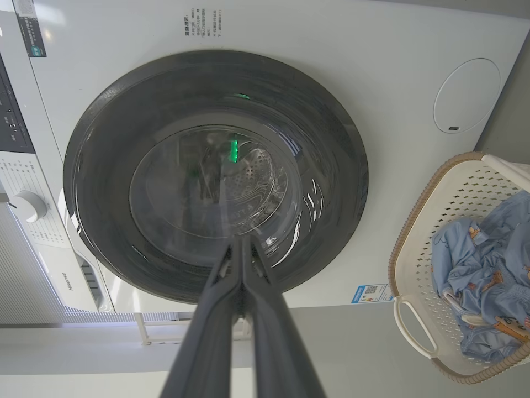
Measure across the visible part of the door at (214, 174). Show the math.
Actual size ≈ 41.5 cm
Edge pixels: (66, 193), (365, 155)
Size in the image = √((365 - 66)² + (193 - 155)²) = 301 px
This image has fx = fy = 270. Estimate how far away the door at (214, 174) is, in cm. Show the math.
Depth = focal length × actual size / size in the image = 270 × 41.5 / 301 = 37.2 cm
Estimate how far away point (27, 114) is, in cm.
35.9
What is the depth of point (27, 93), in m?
0.34
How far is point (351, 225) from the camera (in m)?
0.43
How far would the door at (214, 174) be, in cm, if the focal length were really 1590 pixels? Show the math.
Depth = focal length × actual size / size in the image = 1590 × 41.5 / 301 = 219.2 cm
